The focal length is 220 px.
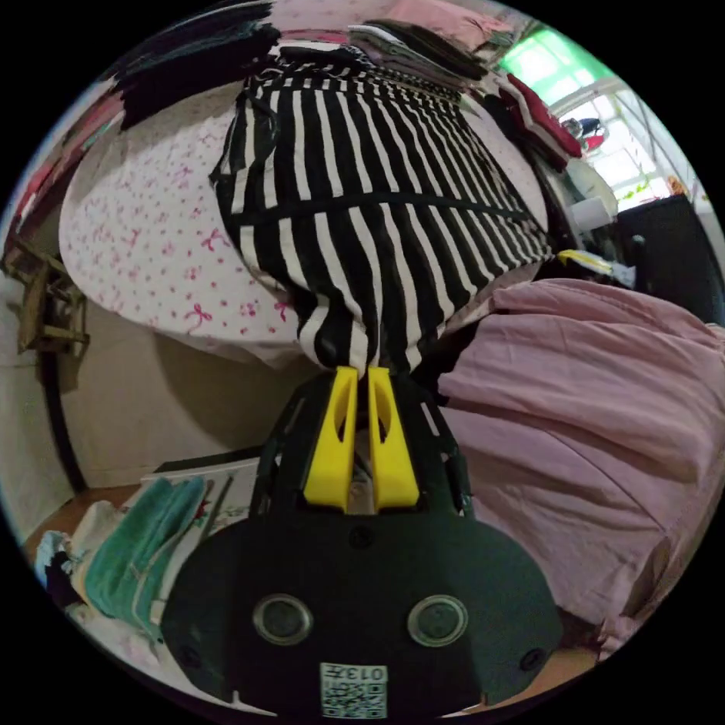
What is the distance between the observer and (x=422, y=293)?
250 millimetres

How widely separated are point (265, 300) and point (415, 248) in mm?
190

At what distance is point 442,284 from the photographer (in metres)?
0.258

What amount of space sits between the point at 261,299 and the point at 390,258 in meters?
0.151

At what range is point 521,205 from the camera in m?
0.338

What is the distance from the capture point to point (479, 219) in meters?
0.296

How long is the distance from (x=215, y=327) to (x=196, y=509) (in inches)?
20.52

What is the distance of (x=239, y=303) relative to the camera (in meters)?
0.196

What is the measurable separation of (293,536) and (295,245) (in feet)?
0.791

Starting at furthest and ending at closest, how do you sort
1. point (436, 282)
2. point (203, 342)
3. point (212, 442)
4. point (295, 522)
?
point (212, 442) > point (436, 282) > point (203, 342) > point (295, 522)

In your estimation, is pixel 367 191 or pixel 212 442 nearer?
pixel 367 191

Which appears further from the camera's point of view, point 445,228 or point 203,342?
point 445,228

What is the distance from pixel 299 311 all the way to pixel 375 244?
117mm

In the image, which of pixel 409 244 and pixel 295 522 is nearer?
pixel 295 522

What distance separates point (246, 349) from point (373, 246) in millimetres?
181

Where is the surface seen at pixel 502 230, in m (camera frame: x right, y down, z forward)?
(0.265, -0.252, 0.316)

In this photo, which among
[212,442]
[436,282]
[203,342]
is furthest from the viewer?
[212,442]

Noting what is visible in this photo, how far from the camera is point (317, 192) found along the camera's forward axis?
211mm

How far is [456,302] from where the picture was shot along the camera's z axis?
26.3cm

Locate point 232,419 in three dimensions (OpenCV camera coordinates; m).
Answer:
(-0.632, 0.273, 0.915)

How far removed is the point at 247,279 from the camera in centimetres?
19.8

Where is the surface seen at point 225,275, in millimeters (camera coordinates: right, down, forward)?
(-143, -91, 191)

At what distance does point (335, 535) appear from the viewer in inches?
1.77
